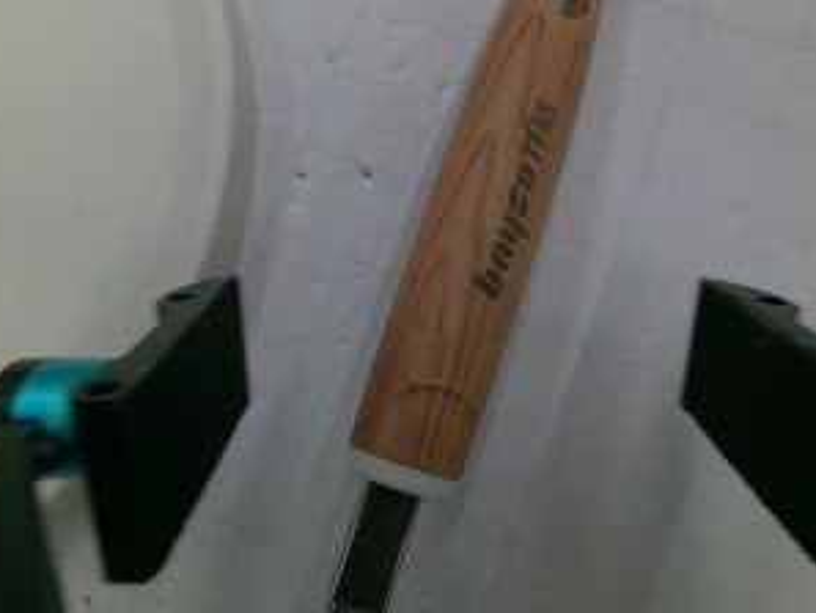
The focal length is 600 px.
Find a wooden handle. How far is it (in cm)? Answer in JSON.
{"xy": [451, 317], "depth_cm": 10.1}
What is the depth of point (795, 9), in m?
0.133
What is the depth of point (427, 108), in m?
0.132
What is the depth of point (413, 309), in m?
0.102
